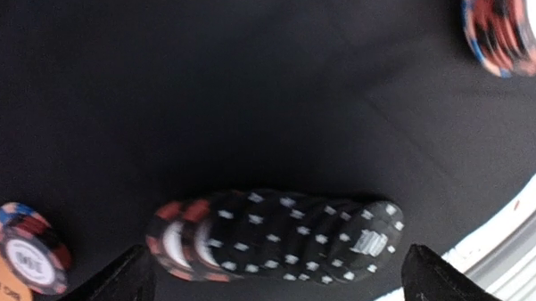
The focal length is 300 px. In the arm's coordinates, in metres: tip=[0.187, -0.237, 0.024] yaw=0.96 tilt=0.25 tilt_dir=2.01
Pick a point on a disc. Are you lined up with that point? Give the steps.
Disc: pixel (32, 249)
Going straight down, the gripper lands at: (277, 255)
Offset right in the picture ~ -0.105 m
Offset up in the picture ~ -0.005 m
Picture right, in the arm's axes = (cos(yaw), sin(yaw)) = (cos(0.96), sin(0.96)) = (0.574, 0.819)
Picture up, in the arm's axes = (-sin(yaw), cos(yaw)) = (-0.819, 0.574)
Move = offset right * picture right + offset up * picture up = -0.105 * (0.574, 0.819) + (-0.005) * (-0.819, 0.574) = (-0.056, -0.089) m
Goal = tip + move = (0.187, -0.237) + (-0.056, -0.089) = (0.131, -0.326) m
Length of the move = sqrt((-0.056)**2 + (-0.089)**2) = 0.105 m
Lined up (within 0.02 m)? 0.105 >= 0.02, so no
